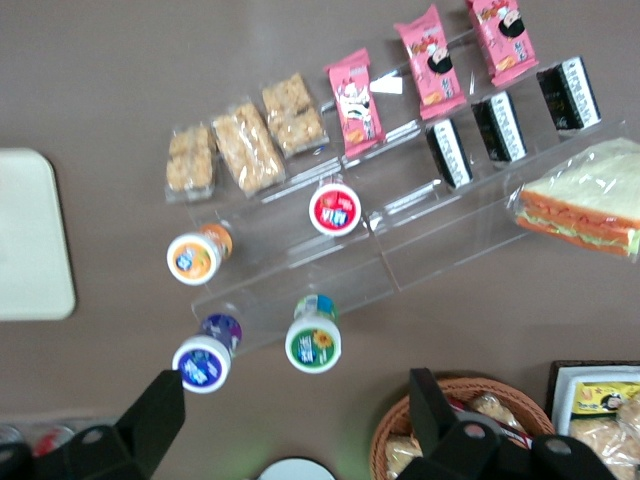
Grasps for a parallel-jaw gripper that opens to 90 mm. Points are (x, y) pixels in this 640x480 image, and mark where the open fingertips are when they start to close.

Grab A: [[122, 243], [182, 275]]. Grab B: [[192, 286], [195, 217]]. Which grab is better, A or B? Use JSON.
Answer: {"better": "B", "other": "finger_hits_object"}

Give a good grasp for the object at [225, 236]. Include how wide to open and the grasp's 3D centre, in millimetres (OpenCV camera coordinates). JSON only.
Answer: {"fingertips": [[180, 227], [221, 279]], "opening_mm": 77, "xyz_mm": [-144, 15, 452]}

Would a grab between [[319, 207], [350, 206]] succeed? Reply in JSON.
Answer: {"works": false, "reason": "too_narrow"}

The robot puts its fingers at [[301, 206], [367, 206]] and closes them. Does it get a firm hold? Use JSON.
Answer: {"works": true}

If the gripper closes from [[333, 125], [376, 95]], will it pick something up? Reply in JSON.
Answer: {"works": true}

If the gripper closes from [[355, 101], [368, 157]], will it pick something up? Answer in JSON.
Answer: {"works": false, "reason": "finger_hits_object"}

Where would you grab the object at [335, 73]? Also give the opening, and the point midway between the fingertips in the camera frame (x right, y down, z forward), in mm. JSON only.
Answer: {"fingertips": [[329, 112], [379, 99]], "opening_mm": 68, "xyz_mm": [40, -180, 513]}

